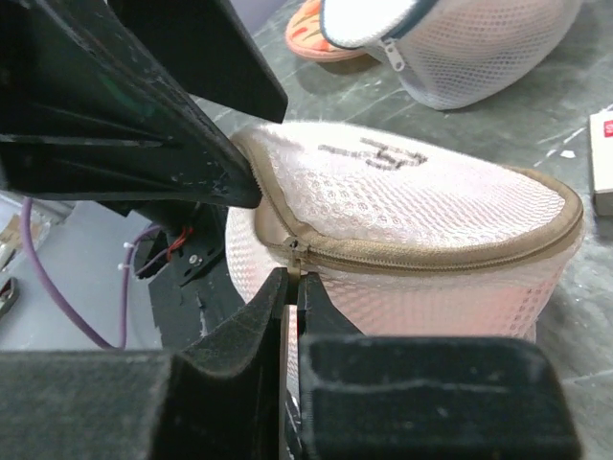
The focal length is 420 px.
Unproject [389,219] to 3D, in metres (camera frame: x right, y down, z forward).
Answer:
(0.029, -0.004, 0.145)

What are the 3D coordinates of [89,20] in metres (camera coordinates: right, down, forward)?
(-0.052, -0.050, 0.099)

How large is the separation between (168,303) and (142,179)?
0.329 m

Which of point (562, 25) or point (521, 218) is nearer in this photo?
point (521, 218)

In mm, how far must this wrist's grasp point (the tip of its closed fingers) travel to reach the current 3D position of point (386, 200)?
44

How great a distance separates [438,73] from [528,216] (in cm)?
21.1

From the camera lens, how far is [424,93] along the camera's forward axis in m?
0.349

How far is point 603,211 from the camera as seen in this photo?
0.788 ft

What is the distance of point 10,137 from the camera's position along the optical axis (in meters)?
0.117

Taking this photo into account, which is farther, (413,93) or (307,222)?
(413,93)

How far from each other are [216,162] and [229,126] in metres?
0.442

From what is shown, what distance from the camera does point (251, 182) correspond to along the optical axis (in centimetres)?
14.5

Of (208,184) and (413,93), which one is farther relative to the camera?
(413,93)

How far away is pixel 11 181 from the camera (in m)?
0.126

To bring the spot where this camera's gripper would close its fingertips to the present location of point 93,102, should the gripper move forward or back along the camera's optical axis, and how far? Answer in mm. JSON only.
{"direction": "back", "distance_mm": 30}

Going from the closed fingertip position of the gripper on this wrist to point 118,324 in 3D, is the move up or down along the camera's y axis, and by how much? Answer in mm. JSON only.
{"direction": "down", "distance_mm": 90}

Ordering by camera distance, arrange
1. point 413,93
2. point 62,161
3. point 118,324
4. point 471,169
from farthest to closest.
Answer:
point 118,324 → point 413,93 → point 471,169 → point 62,161

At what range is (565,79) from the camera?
12.01 inches

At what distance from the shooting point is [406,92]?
394 mm

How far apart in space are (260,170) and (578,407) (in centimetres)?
20.5

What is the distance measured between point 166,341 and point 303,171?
1.040ft

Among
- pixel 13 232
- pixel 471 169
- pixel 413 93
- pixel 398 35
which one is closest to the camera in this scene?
pixel 471 169

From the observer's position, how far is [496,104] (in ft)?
1.080

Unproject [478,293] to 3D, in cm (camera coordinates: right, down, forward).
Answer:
(6.1, 2.3, 14.6)

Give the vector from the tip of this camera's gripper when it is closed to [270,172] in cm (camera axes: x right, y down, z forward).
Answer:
(-1.1, -4.0, 1.0)

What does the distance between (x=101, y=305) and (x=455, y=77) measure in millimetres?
471

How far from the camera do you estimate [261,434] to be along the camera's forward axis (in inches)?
2.46
